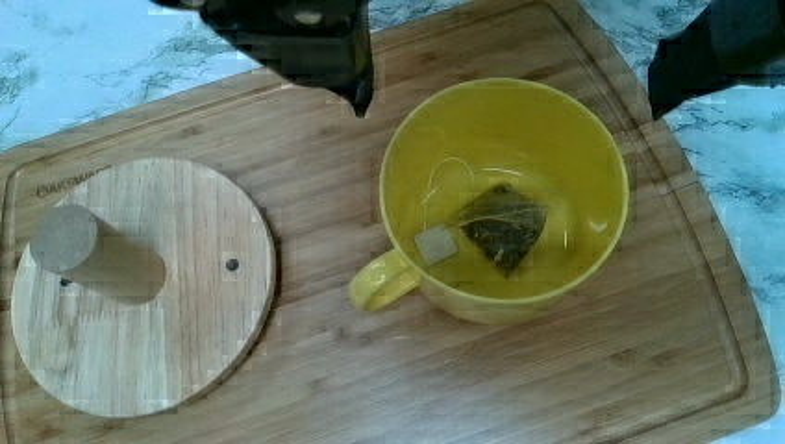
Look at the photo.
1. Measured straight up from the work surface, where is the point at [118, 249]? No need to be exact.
Its height is 9 cm.
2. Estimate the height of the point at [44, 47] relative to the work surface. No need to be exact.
It's 0 cm up.
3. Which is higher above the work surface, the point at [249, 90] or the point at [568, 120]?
The point at [568, 120] is higher.
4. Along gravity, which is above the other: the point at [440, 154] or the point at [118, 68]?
It's the point at [440, 154].
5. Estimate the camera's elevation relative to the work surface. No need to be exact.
It's 33 cm up.
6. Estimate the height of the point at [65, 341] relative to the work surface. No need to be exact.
It's 4 cm up.
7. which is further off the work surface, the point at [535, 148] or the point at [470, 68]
The point at [535, 148] is higher.
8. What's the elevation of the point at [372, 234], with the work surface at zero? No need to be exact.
Its height is 2 cm.
